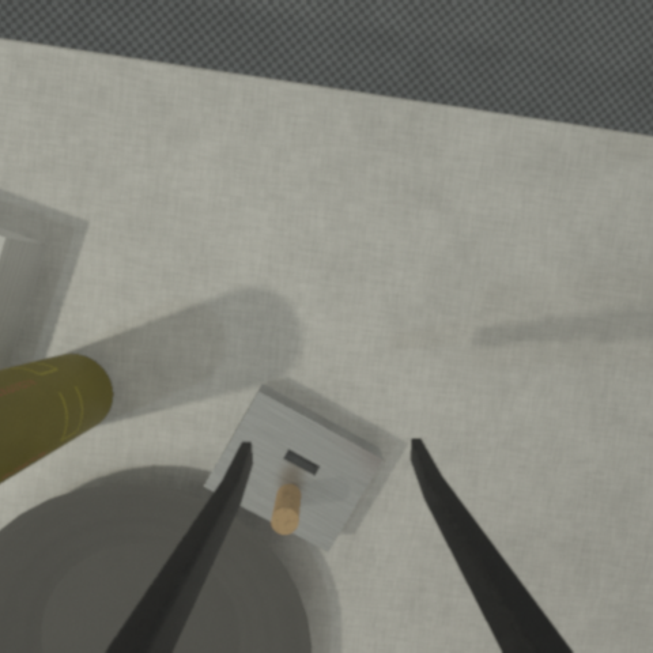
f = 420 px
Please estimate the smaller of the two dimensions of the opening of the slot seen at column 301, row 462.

roughly 0.007 m

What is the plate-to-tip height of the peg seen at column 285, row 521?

roughly 0.031 m

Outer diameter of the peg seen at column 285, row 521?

roughly 0.016 m

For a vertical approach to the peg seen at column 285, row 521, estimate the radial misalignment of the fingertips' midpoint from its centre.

roughly 0.073 m

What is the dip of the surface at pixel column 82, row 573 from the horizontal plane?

roughly 0°

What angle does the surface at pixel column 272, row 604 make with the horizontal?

roughly 21°

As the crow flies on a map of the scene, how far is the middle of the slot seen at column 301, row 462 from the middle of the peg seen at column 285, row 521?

roughly 0.024 m

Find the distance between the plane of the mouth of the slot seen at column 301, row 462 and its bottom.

roughly 0.015 m

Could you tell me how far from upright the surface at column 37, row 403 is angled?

roughly 0°

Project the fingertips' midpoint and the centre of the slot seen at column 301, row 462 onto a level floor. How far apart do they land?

roughly 0.049 m

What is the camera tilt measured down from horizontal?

roughly 85°

